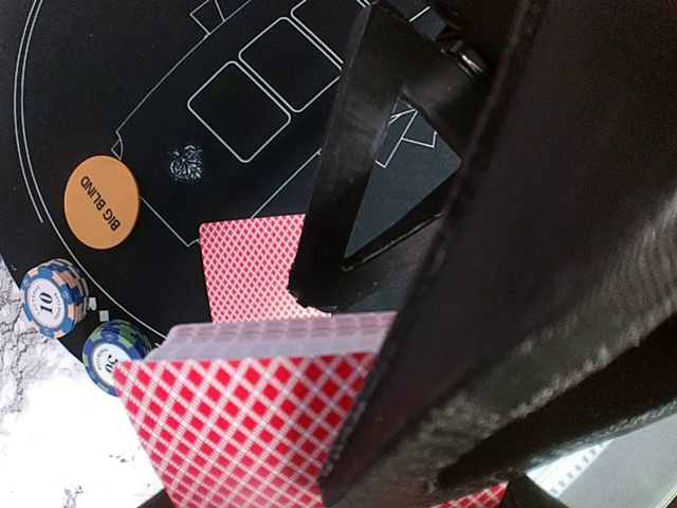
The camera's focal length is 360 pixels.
Estimate depth: the spot at pixel (216,145).
(A) 16 centimeters
(B) 29 centimeters
(C) 52 centimeters

(A)

Estimate depth: the spot at pixel (209,245).
(A) 28 centimeters
(B) 17 centimeters

(B)

Next, the distance between the spot at pixel (98,343) and the spot at pixel (206,260).
(A) 7 centimeters
(B) 5 centimeters

(A)

What's the depth to the spot at pixel (485,235)?
(A) 3 centimeters
(B) 1 centimeter

(A)

The spot at pixel (193,38) and the spot at pixel (485,235): distance?
(A) 19 centimeters
(B) 39 centimeters

(A)

Please determine how far apart the spot at pixel (216,145) and the spot at pixel (209,245) are.
(A) 8 centimeters
(B) 5 centimeters

(B)

